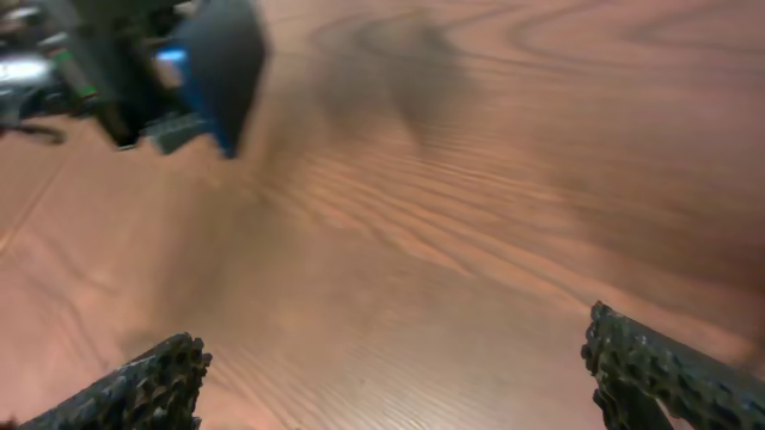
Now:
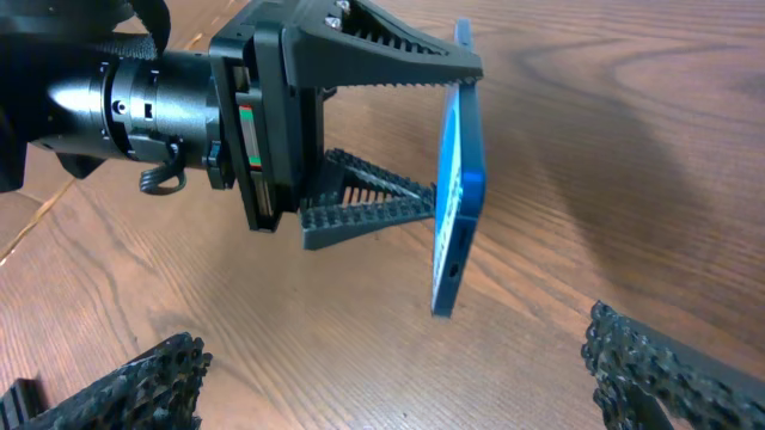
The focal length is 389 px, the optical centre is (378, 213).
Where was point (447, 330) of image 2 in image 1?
[393, 297]
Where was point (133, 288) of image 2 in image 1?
[97, 313]
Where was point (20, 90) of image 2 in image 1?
out of view
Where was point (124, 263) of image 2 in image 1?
[85, 291]
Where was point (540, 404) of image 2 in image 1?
[480, 349]
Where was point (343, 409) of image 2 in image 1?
[308, 388]
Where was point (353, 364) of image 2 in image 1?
[312, 346]
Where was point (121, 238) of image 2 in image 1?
[79, 267]
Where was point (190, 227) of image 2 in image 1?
[146, 245]
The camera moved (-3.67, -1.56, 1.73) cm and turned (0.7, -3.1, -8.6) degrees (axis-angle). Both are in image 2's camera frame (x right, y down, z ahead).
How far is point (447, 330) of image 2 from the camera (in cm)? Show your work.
In image 1: (393, 297)
Lens distortion: small
Without the rotation = (393, 297) rotated by (-0.7, 3.1, 8.6) degrees = (401, 305)
Disparity in x = 401 - 447 = -46 px
Pixels from centre = 401 - 378 = 23 px
Depth = (focal length * move right - pixels from centre * move ahead) / disparity = (389 * (-3.67) - 23 * 1.73) / (-46) = (-1427.63 - 39.79) / (-46) = -1467.42 / (-46) = 31.9 cm
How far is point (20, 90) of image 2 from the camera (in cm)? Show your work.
In image 1: out of view, so can't triangulate
Depth by eye ~ 16.0 cm
